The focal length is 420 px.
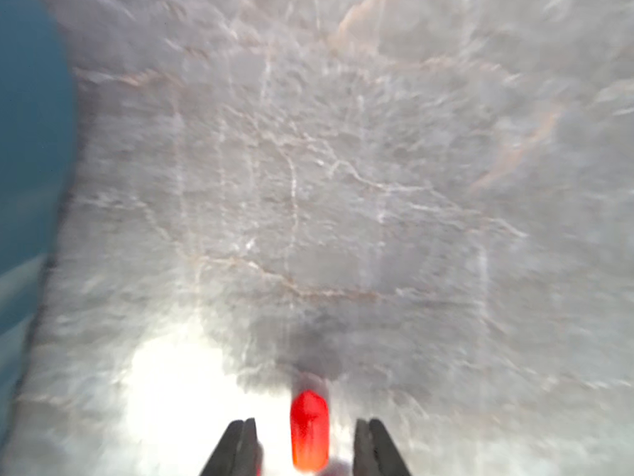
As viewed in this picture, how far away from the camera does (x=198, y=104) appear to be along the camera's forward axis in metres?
0.101

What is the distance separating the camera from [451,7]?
0.325ft

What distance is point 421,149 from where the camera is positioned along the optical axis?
0.345 ft

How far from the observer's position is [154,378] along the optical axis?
0.377 ft

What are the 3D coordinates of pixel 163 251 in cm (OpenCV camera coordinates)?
(-4.0, 0.3, 10.8)

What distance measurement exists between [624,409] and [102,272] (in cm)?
14.3

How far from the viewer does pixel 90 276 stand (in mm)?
109

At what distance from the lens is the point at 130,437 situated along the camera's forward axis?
0.118 metres

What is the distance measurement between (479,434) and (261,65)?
108 millimetres

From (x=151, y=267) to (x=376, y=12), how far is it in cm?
8.1

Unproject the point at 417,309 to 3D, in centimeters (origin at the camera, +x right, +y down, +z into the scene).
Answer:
(2.6, 1.7, 11.3)

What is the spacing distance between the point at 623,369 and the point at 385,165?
82 millimetres

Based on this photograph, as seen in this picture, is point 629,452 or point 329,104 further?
point 629,452

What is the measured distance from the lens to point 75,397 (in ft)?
0.379

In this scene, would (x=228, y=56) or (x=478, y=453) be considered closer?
(x=228, y=56)

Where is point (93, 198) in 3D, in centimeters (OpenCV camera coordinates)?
(-5.7, -1.0, 10.5)

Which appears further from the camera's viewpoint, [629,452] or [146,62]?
[629,452]

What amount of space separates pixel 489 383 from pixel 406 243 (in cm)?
4.3

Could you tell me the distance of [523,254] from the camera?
0.365 feet

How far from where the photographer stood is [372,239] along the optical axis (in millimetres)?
109

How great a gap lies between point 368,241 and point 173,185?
51 mm
